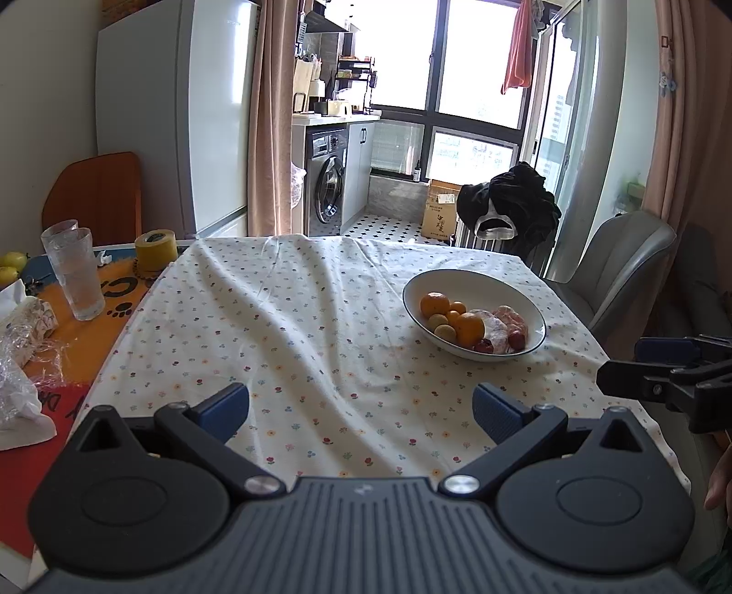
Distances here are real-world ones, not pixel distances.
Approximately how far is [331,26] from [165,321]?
228.7 centimetres

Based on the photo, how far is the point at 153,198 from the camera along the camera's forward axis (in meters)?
0.968

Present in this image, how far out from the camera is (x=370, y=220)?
2.859 m

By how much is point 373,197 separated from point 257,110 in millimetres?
1957

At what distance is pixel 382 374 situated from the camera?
14.90 inches

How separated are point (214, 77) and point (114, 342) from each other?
3.068ft

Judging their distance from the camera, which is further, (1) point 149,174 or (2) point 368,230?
(2) point 368,230

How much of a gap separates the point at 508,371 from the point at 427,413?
13.4 centimetres

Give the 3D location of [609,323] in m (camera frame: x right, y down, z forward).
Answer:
(0.828, 0.060, 0.918)

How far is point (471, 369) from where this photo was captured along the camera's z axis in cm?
39.4

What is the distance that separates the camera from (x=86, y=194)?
834 mm

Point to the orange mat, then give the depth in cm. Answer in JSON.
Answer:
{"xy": [110, 293], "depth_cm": 45.4}

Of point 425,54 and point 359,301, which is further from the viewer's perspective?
point 425,54

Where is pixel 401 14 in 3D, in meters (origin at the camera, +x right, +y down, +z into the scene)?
(0.337, -2.466, 2.081)

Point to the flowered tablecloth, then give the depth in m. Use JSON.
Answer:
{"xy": [293, 329], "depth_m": 0.418}

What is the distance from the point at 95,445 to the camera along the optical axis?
6.4cm

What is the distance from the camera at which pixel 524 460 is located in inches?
2.61

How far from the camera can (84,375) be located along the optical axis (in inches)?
11.93
